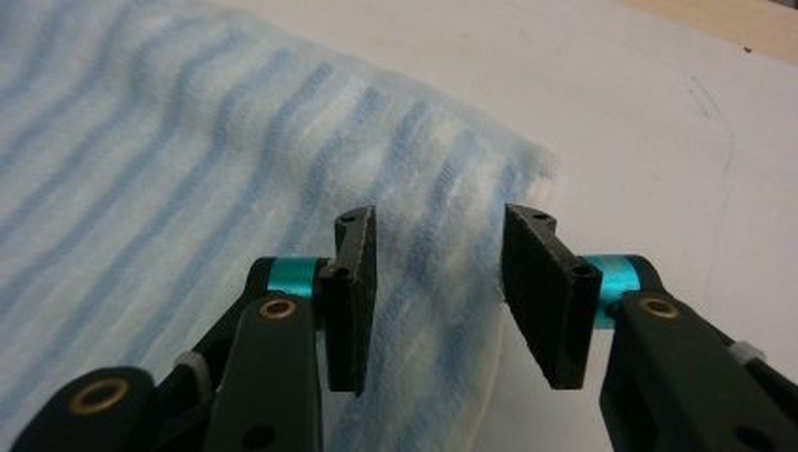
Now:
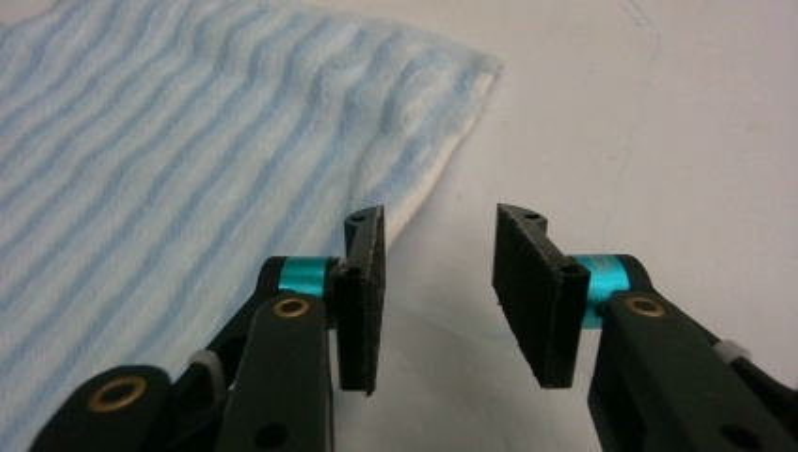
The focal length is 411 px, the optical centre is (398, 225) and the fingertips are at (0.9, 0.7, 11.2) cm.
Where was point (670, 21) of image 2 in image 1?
[744, 116]
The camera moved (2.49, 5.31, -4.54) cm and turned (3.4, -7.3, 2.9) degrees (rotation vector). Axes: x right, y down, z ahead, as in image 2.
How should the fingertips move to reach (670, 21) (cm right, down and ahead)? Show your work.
Same point in image 1: (744, 116)
Lens distortion: small
Corrected for the turn = (744, 116) rotated by (-3.4, 7.3, -2.9) degrees = (831, 109)
Parallax in x = 831 − 670 = 161 px
Pixels from centre = 831 − 398 = 433 px
Depth = (focal length × move right − pixels from centre × move ahead) ÷ parallax = (411 × 2.49 − 433 × (-4.54)) ÷ 161 = (1023.39 − (-1965.82)) ÷ 161 = 2989.21 ÷ 161 = 18.6 cm
Right of the camera ≈ 12.5 cm
Down from the camera ≈ -9.3 cm
Offset = (right, down, depth) − fingertips = (12.5, -9.3, 18.6) − (0.9, 0.7, 11.2) = (11.6, -10.0, 7.4) cm
Between the fingers? no
